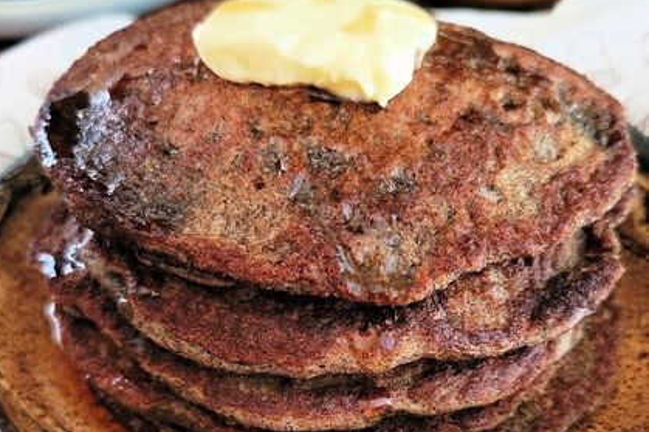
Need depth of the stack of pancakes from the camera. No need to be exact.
32 cm
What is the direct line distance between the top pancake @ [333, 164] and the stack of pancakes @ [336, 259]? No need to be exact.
2 cm
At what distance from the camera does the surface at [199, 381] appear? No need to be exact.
34 cm
